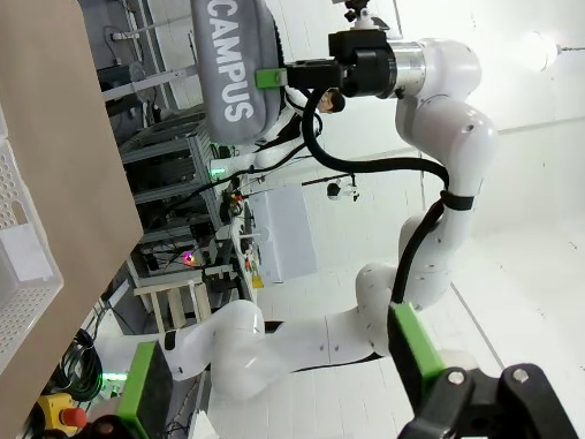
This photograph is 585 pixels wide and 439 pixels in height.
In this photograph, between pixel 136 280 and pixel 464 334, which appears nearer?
pixel 136 280

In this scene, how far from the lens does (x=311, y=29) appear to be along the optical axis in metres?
3.85

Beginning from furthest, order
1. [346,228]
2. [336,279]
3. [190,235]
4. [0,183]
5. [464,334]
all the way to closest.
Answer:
1. [346,228]
2. [336,279]
3. [464,334]
4. [190,235]
5. [0,183]

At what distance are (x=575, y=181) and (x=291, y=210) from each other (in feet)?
12.77

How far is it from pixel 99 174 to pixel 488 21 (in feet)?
13.80

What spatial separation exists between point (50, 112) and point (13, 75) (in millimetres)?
115

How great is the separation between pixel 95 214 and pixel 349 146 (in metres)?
3.70

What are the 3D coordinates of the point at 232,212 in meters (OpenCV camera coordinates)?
(-0.371, -0.042, 2.556)

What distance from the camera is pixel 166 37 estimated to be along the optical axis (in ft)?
12.60

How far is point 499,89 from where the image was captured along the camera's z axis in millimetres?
3930

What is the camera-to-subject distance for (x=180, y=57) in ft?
12.90

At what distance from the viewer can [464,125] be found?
0.52 m

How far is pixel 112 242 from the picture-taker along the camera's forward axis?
0.82 meters

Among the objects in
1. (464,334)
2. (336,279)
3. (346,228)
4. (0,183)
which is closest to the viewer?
(0,183)

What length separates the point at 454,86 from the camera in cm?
56.2

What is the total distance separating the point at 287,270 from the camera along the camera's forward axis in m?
2.60

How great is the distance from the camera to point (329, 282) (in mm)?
4156

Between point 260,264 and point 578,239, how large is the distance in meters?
3.66

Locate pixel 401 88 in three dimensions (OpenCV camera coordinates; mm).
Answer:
(151, -179, 543)

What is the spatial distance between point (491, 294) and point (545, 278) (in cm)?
61.9

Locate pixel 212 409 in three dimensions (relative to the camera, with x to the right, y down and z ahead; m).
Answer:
(-0.638, 1.566, 3.156)

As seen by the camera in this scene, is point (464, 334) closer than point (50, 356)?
No

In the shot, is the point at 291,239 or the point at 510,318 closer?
the point at 291,239
